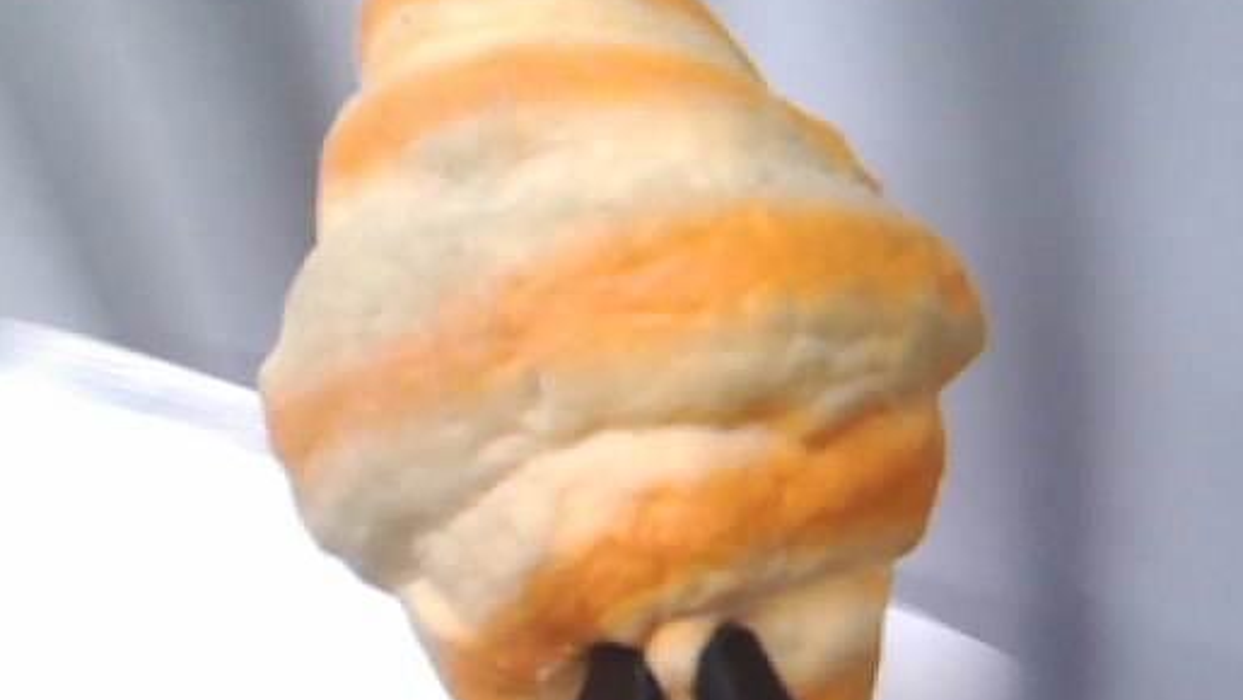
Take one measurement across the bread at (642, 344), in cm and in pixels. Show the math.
Physical size ~ 6.7 cm
Endpoints: (315, 244), (945, 438)
Size in the image = sqrt((945 - 315)**2 + (438 - 244)**2) = 659 px
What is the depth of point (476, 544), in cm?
10.8
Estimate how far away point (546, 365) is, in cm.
10.5
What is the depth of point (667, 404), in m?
0.105
